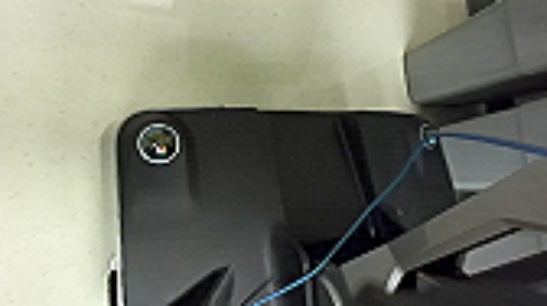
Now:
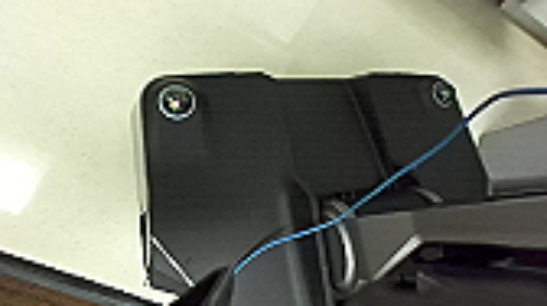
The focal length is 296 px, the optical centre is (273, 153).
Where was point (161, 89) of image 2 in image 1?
[141, 128]
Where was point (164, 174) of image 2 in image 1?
[141, 225]
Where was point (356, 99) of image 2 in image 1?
[345, 134]
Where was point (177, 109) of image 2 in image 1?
[158, 151]
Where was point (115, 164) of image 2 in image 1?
[78, 186]
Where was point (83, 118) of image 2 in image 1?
[41, 133]
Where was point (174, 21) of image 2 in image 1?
[151, 26]
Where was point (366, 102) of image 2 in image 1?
[355, 140]
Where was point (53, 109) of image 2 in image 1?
[5, 120]
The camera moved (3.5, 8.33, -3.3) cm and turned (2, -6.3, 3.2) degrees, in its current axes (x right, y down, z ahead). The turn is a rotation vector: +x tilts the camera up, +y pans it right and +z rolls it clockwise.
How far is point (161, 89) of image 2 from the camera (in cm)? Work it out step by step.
In image 1: (141, 128)
Lens distortion: small
Corrected for the turn = (141, 128) rotated by (-2, 6.3, -3.2) degrees = (178, 145)
Disparity in y = 145 − 89 = 56 px
Pixels from centre = 145 − 153 = -8 px
Depth = (focal length × move down − pixels from centre × move ahead) / disparity = (296 × 8.33 − (-8) × (-3.3)) / 56 = (2465.68 − 26.4) / 56 = 2439.28 / 56 = 43.6 cm
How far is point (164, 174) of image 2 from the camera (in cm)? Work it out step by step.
In image 1: (141, 225)
Lens distortion: small
Corrected for the turn = (141, 225) rotated by (-2, 6.3, -3.2) degrees = (182, 239)
Disparity in y = 239 − 174 = 65 px
Pixels from centre = 239 − 153 = 86 px
Depth = (focal length × move down − pixels from centre × move ahead) / disparity = (296 × 8.33 − 86 × (-3.3)) / 65 = (2465.68 − (-283.8)) / 65 = 2749.48 / 65 = 42.3 cm
